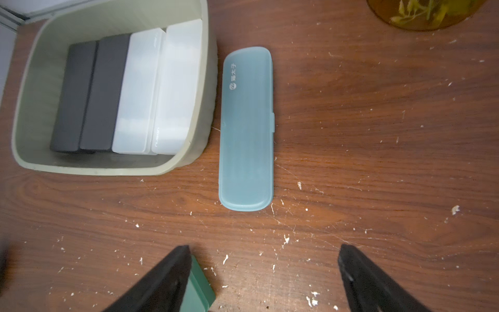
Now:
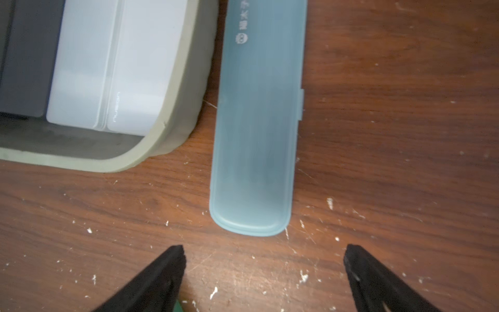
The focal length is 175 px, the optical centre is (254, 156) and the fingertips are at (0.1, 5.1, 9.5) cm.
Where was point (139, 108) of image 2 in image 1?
[171, 136]
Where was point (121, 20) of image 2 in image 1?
[159, 83]
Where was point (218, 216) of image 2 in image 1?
[225, 201]
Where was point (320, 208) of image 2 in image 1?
[293, 190]
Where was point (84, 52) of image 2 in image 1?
[136, 106]
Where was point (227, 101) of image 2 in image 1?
[226, 125]
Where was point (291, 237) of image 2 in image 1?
[276, 212]
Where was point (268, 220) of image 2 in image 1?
[258, 199]
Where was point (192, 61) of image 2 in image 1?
[203, 105]
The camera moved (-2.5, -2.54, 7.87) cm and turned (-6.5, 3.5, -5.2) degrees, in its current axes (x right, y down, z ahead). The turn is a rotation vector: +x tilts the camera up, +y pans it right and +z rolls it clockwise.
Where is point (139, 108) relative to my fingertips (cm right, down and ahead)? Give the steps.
Same point in image 1: (171, 136)
Lens distortion: small
Corrected for the turn = (171, 136) rotated by (6.5, -3.5, 5.2) degrees = (159, 106)
Disparity in x = 159 - 139 = 20 px
Pixels from centre = 159 - 254 = -95 px
Depth = (focal length * move right - pixels from centre * move ahead) / disparity = (175 * (-2.5) - (-95) * 7.87) / 20 = (-437.5 - (-747.65)) / 20 = 310.15 / 20 = 15.5 cm
Right of the camera ≈ -10.3 cm
Down from the camera ≈ -4.0 cm
From the fingertips = (right, down, depth) - fingertips = (-10.3, -4.0, 15.5) - (0.1, 5.1, 9.5) = (-10.4, -9.1, 6.0) cm
Between the fingers? no
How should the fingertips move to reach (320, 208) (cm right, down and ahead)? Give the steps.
Same point in image 1: (293, 190)
Lens distortion: small
Corrected for the turn = (293, 190) rotated by (6.5, -3.5, 5.2) degrees = (279, 172)
Disparity in x = 279 - 320 = -41 px
Pixels from centre = 279 - 254 = 25 px
Depth = (focal length * move right - pixels from centre * move ahead) / disparity = (175 * (-2.5) - 25 * 7.87) / (-41) = (-437.5 - 196.75) / (-41) = -634.25 / (-41) = 15.5 cm
Right of the camera ≈ 5.8 cm
Down from the camera ≈ 4.3 cm
From the fingertips = (right, down, depth) - fingertips = (5.8, 4.3, 15.5) - (0.1, 5.1, 9.5) = (5.7, -0.8, 6.0) cm
Between the fingers? no
